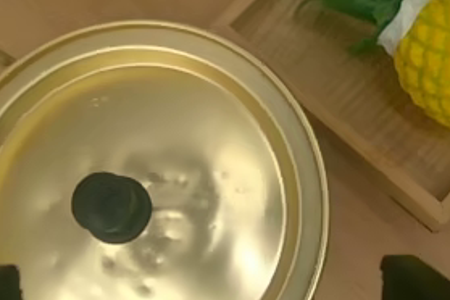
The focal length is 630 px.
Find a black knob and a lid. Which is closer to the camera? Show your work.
Black knob: pixel (112, 207), depth ≈ 23.4 cm
Lid: pixel (137, 166), depth ≈ 26.3 cm
Comparison: 23.4 < 26.3
Closer: black knob
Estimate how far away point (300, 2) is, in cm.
35.6
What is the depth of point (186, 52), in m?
0.28
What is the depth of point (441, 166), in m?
0.33
